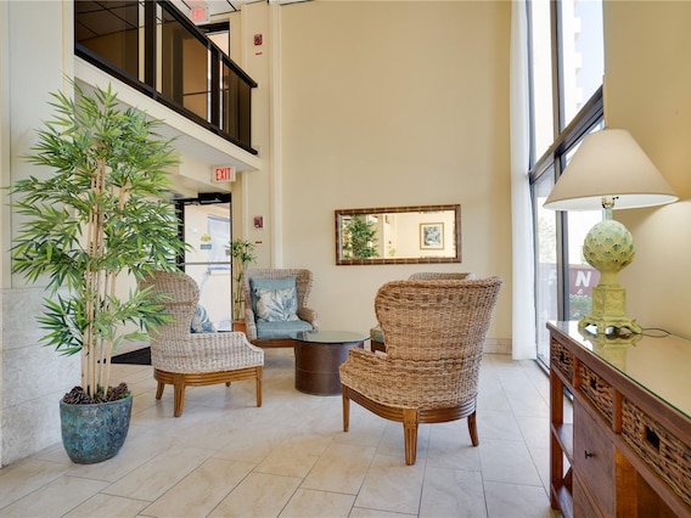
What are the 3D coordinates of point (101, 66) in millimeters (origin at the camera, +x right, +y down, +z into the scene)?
(-1908, -1510, 3151)

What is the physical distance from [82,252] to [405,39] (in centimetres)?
475

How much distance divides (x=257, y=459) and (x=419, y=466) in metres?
0.92

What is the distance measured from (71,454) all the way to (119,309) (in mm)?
828

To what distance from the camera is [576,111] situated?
121 inches

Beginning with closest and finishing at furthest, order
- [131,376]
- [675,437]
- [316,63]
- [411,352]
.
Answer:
[675,437], [411,352], [131,376], [316,63]

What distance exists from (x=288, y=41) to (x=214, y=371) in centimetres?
481

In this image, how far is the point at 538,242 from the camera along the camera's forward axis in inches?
175

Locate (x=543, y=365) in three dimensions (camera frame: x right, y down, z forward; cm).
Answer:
(207, 111, 415)

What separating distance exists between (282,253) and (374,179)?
5.41 ft

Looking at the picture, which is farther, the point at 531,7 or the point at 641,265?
the point at 531,7

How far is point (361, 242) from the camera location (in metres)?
5.41

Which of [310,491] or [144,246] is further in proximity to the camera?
[144,246]

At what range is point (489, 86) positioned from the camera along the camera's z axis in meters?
4.99

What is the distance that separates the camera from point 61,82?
102 inches

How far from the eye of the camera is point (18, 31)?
92.1 inches

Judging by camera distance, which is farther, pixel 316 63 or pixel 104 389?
pixel 316 63

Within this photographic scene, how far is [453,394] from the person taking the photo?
7.42 feet

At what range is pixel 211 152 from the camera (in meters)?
4.92

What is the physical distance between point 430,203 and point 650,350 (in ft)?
13.4

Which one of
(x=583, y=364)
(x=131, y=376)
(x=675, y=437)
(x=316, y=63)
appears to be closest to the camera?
(x=675, y=437)

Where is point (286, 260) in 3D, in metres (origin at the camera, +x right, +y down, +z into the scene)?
(-0.84, 0.02, 5.69)

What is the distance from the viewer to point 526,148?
4.56 m
